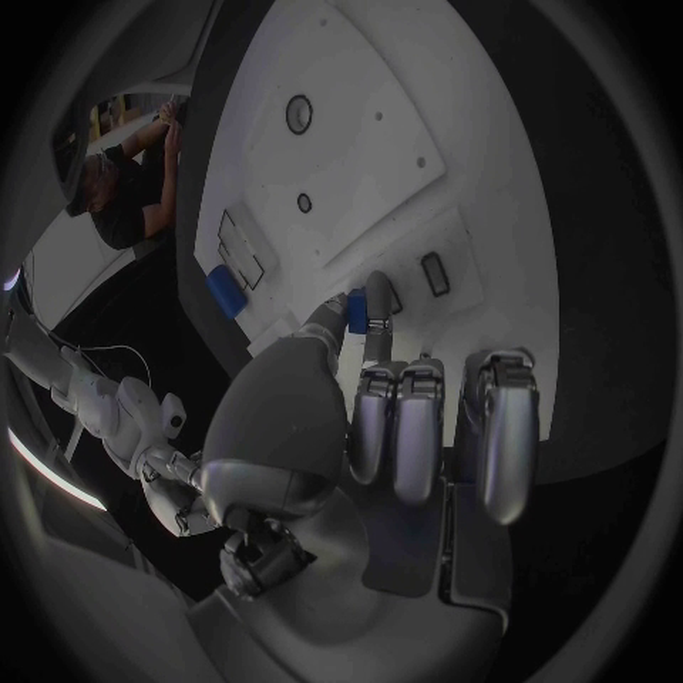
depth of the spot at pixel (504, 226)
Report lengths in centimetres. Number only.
7.7
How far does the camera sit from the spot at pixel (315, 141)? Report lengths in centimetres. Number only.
9.3
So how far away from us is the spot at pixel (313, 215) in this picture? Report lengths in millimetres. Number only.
124
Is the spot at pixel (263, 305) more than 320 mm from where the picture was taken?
No
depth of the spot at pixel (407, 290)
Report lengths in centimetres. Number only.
12.3
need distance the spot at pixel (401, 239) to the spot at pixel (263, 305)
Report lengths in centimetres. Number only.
18.1
